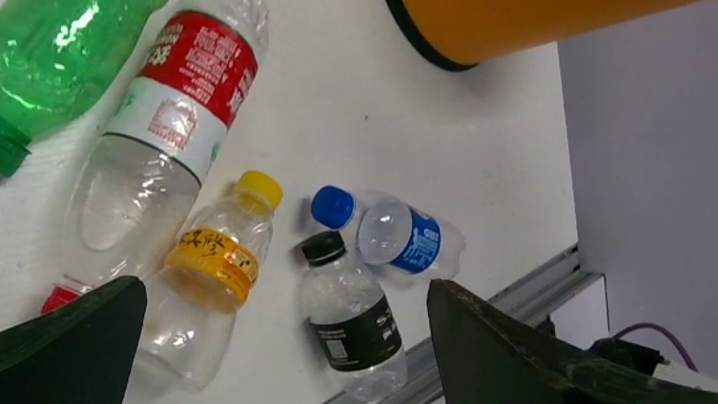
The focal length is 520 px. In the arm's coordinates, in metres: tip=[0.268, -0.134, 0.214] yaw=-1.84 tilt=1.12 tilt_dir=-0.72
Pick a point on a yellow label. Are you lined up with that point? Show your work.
Yellow label: pixel (208, 252)
Where the gripper would land if it went straight down: (77, 277)
Offset right in the picture ≈ 0.068 m
Offset up in the picture ≈ 0.014 m
Picture right, in the arm's axes = (cos(yaw), sin(yaw)) = (cos(-1.84), sin(-1.84)) = (-0.266, -0.964)
Picture up, in the arm's axes = (-sin(yaw), cos(yaw)) = (0.964, -0.266)
Move = offset right × picture right + offset up × picture up = 0.068 × (-0.266, -0.964) + 0.014 × (0.964, -0.266) = (-0.005, -0.069) m
Target = tip + move = (0.268, -0.134) + (-0.005, -0.069) = (0.263, -0.203) m
Distance to move = √((-0.005)² + (-0.069)²) = 0.069 m
Lined up (within 0.02 m)? 0.069 ≥ 0.02, so no
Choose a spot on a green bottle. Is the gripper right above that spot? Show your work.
Green bottle: pixel (54, 47)
Where the gripper would land if it went straight down: (77, 277)
Offset right in the picture ≈ -0.021 m
Offset up in the picture ≈ 0.115 m
Picture right, in the arm's axes = (cos(yaw), sin(yaw)) = (cos(-1.84), sin(-1.84)) = (-0.266, -0.964)
Picture up, in the arm's axes = (-sin(yaw), cos(yaw)) = (0.964, -0.266)
Move = offset right × picture right + offset up × picture up = -0.021 × (-0.266, -0.964) + 0.115 × (0.964, -0.266) = (0.116, -0.010) m
Target = tip + move = (0.268, -0.134) + (0.116, -0.010) = (0.384, -0.144) m
Distance to move = √(0.116² + (-0.010)²) = 0.116 m
Lined up (within 0.02 m)? 0.116 ≥ 0.02, so no
